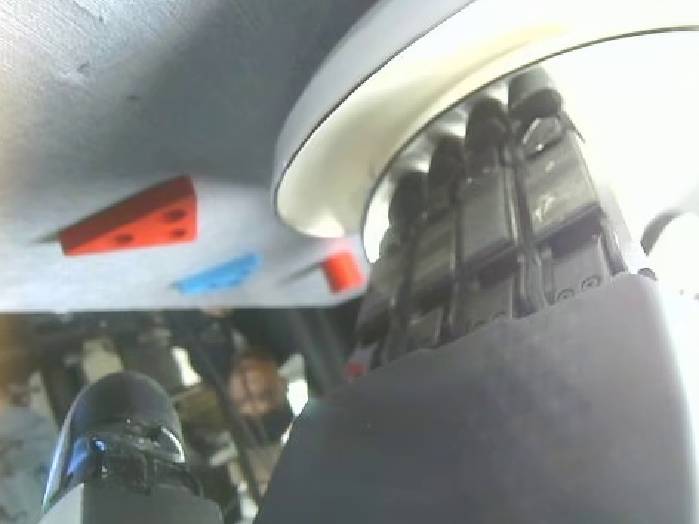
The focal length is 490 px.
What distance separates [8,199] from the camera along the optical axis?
0.483 feet

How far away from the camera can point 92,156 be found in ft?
0.466

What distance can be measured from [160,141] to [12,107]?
0.132ft

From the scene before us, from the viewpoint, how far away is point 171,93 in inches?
5.04

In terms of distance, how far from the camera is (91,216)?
7.03 inches

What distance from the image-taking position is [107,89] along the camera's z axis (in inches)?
4.63

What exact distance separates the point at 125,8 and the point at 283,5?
3.3 centimetres

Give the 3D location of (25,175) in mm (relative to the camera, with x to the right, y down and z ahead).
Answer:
(-87, -23, 139)

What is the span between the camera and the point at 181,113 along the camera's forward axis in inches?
5.41

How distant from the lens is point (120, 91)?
0.120m

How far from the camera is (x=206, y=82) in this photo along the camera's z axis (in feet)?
0.419

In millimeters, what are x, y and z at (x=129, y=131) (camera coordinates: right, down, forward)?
(-59, -36, 138)

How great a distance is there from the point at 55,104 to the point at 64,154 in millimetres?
23

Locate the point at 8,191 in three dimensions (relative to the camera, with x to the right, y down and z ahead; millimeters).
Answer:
(-95, -20, 144)

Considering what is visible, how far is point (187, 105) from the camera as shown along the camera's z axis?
135mm
